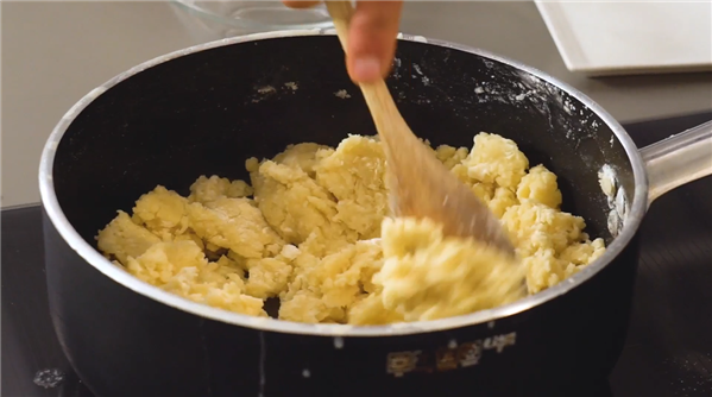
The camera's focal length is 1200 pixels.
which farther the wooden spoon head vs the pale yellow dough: The pale yellow dough
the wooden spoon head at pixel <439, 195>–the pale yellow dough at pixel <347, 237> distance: 72 mm
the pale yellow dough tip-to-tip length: 188 mm
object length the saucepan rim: 173 mm
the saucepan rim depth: 329 mm
